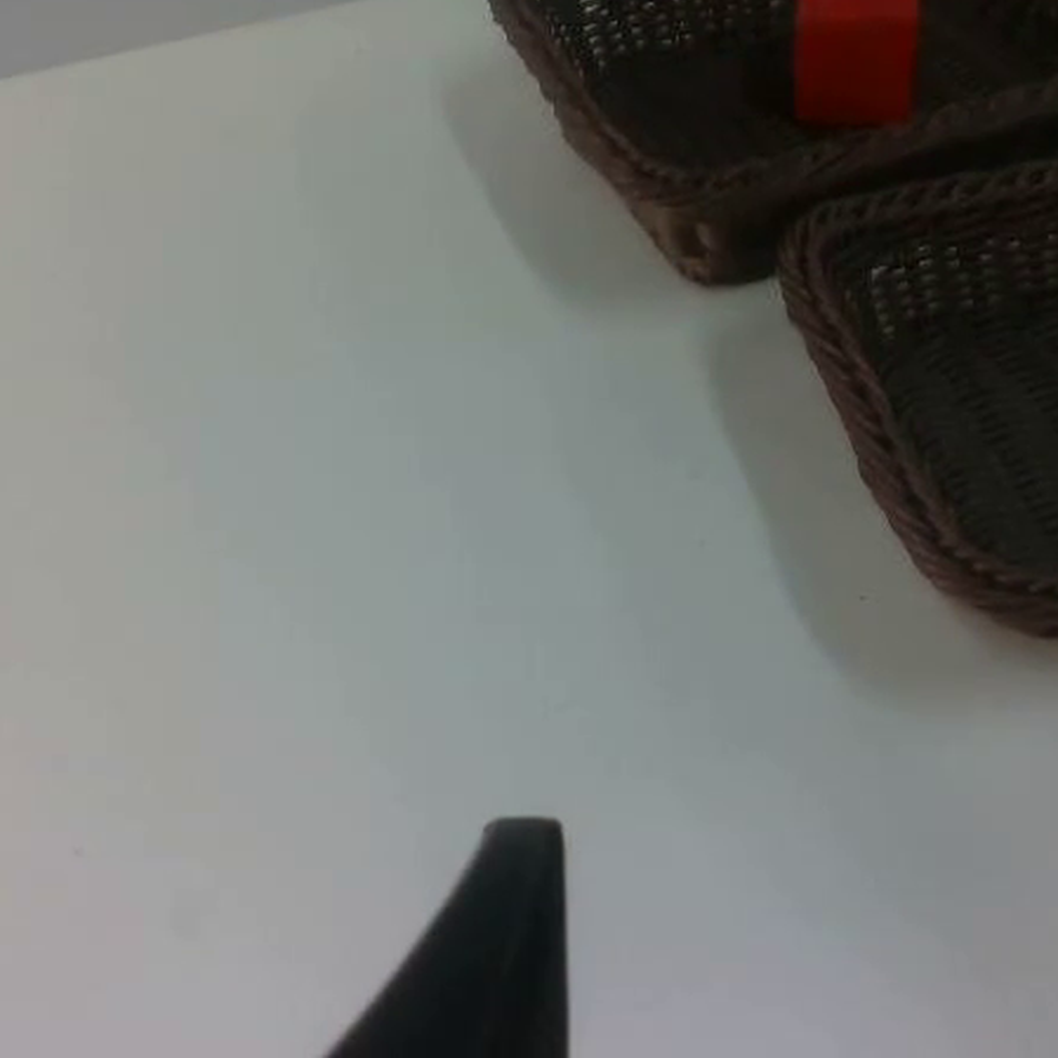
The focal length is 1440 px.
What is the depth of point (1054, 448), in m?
0.509
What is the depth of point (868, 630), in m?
0.479
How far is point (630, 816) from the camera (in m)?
0.437
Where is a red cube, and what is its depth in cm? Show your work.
Position in the image: (861, 3)
Opposite edges: (795, 41), (915, 41)
Apparent span = 915 − 795 = 120 px
Physical span ≈ 4.8 cm
Depth = focal length × physical span / apparent span = 1440 × 4.8 / 120 = 57.6 cm
